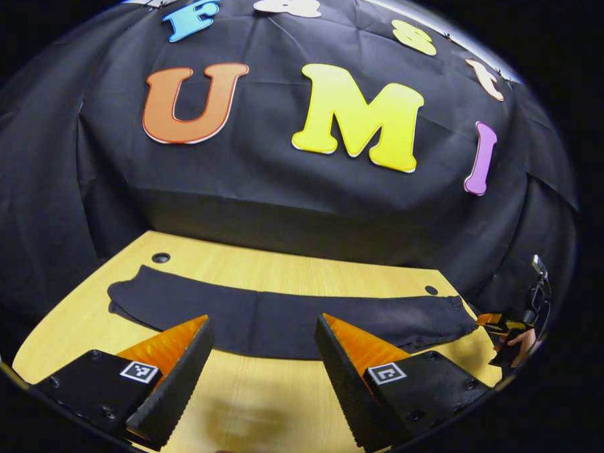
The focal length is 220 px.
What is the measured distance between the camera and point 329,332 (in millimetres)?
121

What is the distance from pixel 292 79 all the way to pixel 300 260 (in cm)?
58.3

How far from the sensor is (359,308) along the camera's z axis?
456 millimetres

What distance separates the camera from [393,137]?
477 mm

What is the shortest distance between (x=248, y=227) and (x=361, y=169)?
14.01 inches

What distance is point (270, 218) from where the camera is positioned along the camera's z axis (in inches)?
22.43

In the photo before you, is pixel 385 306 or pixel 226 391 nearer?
pixel 226 391

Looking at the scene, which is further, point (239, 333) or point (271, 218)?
point (271, 218)

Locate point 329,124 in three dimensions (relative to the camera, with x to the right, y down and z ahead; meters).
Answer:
(0.077, -0.283, 0.470)

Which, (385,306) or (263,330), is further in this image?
(385,306)

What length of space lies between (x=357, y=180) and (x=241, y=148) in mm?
309

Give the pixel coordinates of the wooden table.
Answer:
(246, 404)

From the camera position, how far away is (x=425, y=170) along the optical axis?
0.507 m

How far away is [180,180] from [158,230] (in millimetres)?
242

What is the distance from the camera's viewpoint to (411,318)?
42.9cm

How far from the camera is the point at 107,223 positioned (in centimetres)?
52.7

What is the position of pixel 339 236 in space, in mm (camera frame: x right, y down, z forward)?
(110, 31, 606)

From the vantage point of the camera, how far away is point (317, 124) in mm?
469
